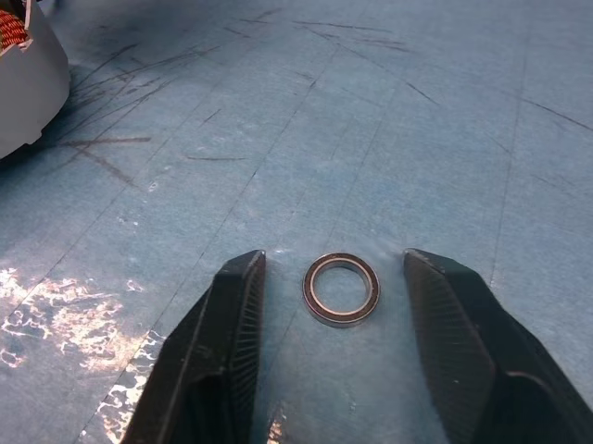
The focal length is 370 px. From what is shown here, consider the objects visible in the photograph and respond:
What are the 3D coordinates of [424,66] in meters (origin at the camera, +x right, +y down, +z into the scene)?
(0.059, -0.073, 0.167)

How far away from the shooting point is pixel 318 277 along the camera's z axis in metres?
0.106

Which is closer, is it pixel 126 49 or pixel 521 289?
pixel 521 289

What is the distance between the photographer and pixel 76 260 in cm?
11.3

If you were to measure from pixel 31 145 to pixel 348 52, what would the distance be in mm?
140

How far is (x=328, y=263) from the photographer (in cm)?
10.7

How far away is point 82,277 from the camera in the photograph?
110 mm

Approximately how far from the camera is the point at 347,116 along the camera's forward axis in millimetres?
149

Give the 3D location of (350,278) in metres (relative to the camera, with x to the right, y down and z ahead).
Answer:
(0.016, 0.016, 0.107)

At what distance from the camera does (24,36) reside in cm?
12.2

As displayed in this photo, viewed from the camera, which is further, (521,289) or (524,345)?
(521,289)

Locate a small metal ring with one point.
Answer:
(342,289)

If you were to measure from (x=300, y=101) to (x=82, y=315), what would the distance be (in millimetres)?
113

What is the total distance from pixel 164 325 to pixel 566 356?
106 millimetres

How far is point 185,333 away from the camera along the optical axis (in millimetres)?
74

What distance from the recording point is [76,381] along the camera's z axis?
0.093 metres

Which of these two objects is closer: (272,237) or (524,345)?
(524,345)

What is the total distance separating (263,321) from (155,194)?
6.1cm
